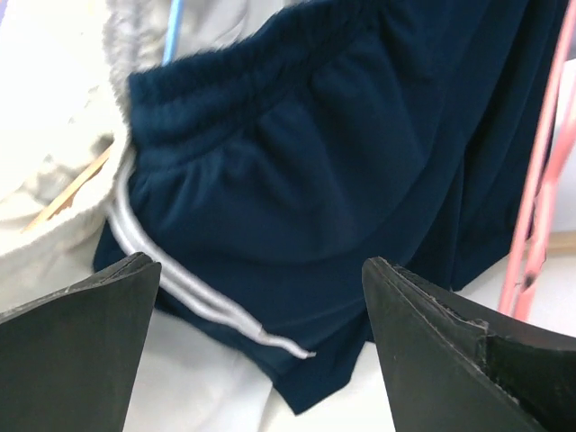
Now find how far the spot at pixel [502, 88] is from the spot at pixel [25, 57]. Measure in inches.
The distance is about 13.4 inches.
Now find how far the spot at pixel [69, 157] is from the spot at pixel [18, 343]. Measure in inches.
The distance is about 5.4 inches.
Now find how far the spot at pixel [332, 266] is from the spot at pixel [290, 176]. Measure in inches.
The distance is about 5.0 inches.
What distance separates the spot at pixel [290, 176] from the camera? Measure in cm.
About 21.1 centimeters.
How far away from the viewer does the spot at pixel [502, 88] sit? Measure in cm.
Looks like 32.5 centimeters.
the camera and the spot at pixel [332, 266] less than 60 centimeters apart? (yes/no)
yes
